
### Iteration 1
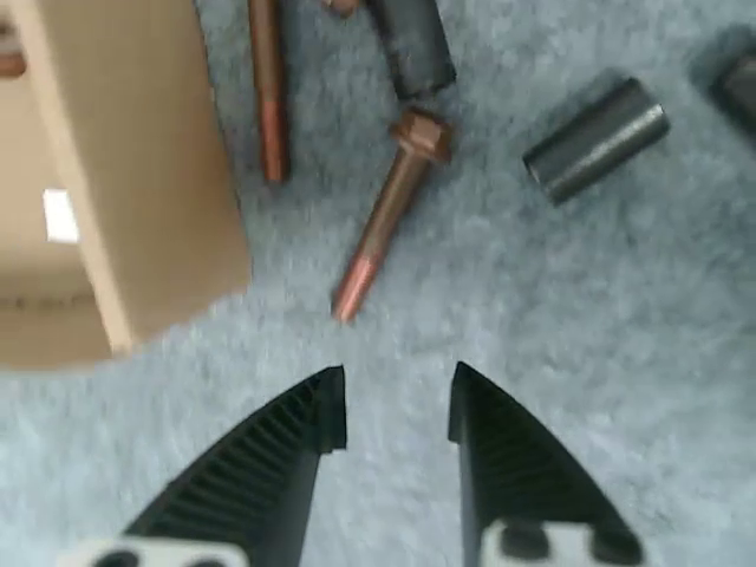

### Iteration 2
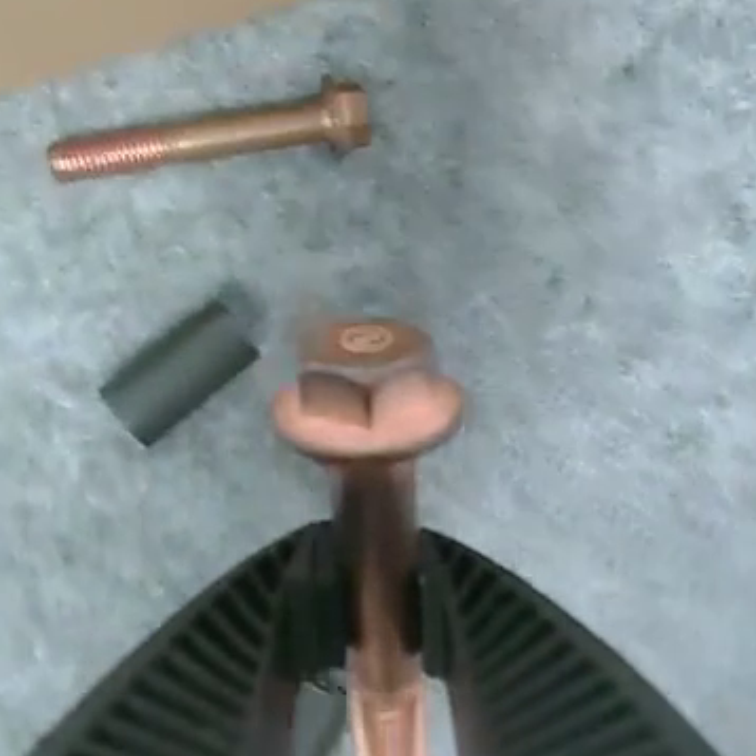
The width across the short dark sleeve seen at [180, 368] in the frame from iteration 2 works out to 0.7 inches.
